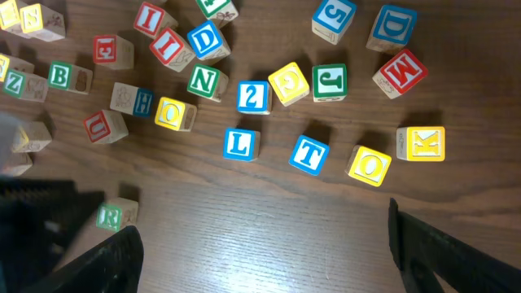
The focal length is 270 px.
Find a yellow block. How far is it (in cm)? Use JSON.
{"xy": [371, 162], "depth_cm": 23.8}
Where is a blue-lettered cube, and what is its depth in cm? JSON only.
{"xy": [312, 150], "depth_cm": 24.8}
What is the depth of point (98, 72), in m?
0.327
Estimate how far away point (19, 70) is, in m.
0.331
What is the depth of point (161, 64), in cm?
31.0
